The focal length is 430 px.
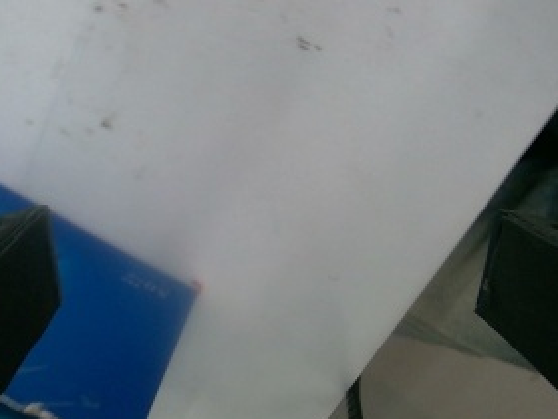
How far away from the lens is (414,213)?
12.25 inches

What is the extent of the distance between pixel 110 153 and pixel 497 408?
3.515ft

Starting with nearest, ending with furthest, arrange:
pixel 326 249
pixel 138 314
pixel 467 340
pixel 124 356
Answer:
pixel 124 356, pixel 138 314, pixel 326 249, pixel 467 340

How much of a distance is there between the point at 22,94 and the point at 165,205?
129 millimetres

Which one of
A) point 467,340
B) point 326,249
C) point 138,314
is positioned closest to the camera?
point 138,314

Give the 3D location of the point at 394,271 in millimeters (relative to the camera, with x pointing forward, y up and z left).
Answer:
(321, -44, -81)

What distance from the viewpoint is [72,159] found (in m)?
0.297

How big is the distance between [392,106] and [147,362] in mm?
219

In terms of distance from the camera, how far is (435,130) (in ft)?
0.975

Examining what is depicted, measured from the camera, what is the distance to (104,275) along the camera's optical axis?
0.274 meters

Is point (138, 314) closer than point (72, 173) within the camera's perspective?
Yes

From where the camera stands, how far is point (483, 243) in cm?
44.9

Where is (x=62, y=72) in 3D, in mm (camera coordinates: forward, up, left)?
(281, 95, 150)

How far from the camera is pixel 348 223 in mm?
312

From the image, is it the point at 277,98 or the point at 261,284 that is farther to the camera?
the point at 261,284

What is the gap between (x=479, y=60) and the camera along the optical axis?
0.943ft

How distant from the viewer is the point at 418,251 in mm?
318

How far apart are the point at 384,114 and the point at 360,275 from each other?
0.114m

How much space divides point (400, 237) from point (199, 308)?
156 millimetres

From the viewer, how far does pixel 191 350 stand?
0.336 metres

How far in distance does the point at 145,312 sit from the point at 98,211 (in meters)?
0.092

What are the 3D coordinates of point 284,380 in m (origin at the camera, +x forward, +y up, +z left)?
(0.343, -0.134, -0.004)

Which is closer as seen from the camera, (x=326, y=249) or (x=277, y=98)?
(x=277, y=98)
